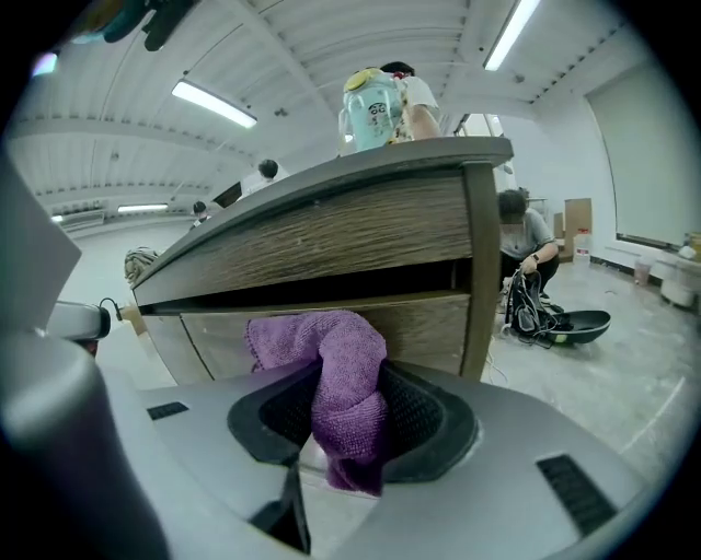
<question>How far does the camera sit from point x=459, y=243 in inches? Roughly is fine.</question>
<answer>3</answer>
<question>does point x=262, y=342 sit further than 10 inches away from the lens</question>
<answer>No.</answer>
<question>I'd like to know the distance between point x=233, y=184 and point x=357, y=405. Report lengths in inches. Roughly is fine.</question>
<answer>182</answer>
<question>Is point x=233, y=184 or point x=353, y=384 the nearer one?</question>
<answer>point x=353, y=384</answer>
<question>How far does point x=291, y=366 sit from point x=432, y=218 in inches? Roughly is fine.</question>
<answer>5</answer>
<question>Straight-line distance, point x=459, y=243 to point x=262, y=342 in inches? Roughly is fine.</question>
<answer>6</answer>
